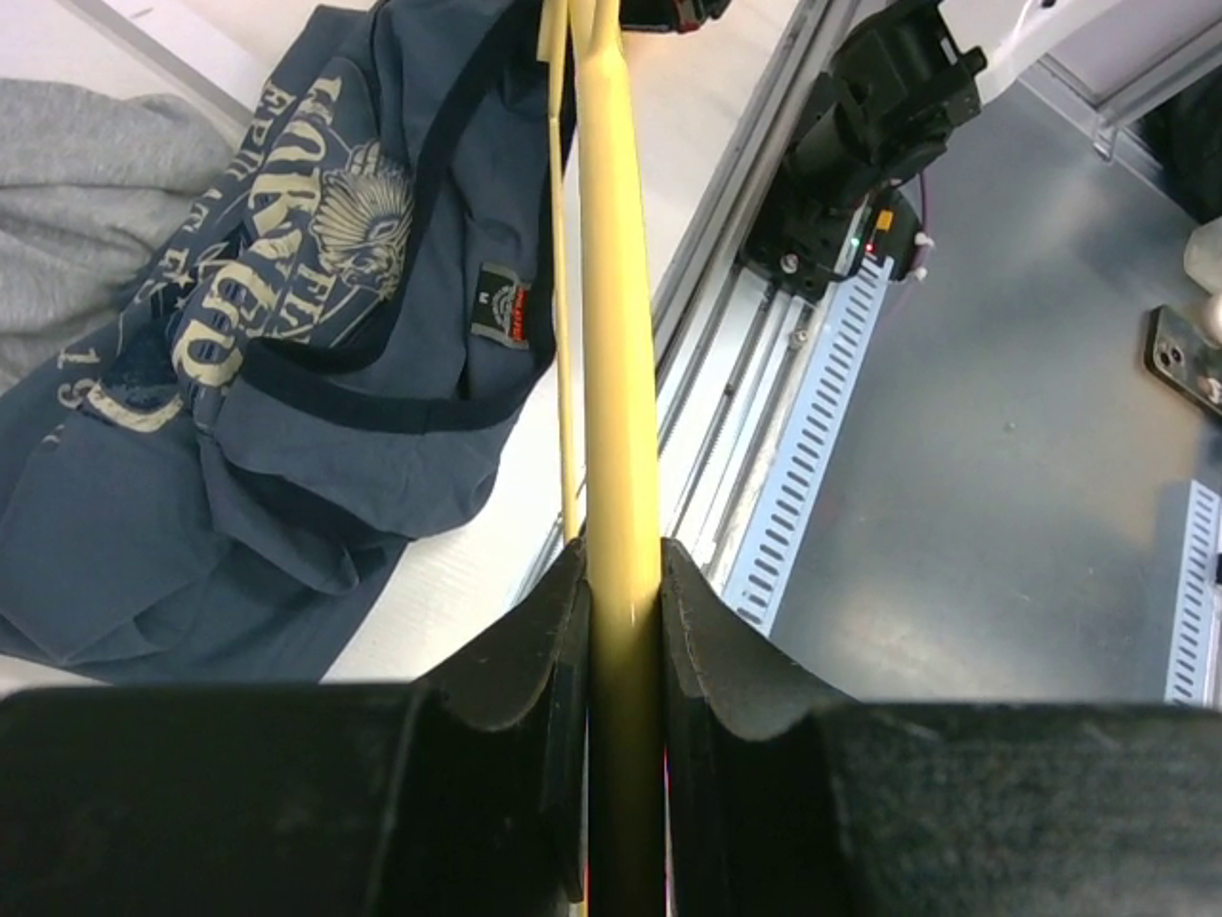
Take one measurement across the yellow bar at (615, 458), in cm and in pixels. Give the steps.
Real size ≈ 1.1 cm
Endpoints: (586, 459), (654, 457)
Apparent size = sqrt((654 - 586)^2 + (459 - 457)^2) = 68 px
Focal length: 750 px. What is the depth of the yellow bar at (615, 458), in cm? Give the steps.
Depth = focal length * real size / apparent size = 750 * 1.1 / 68 = 12.1 cm
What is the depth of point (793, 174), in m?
0.538
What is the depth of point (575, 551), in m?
0.134
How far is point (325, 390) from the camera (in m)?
0.312
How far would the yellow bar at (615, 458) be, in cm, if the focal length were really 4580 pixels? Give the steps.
Depth = focal length * real size / apparent size = 4580 * 1.1 / 68 = 74.1 cm
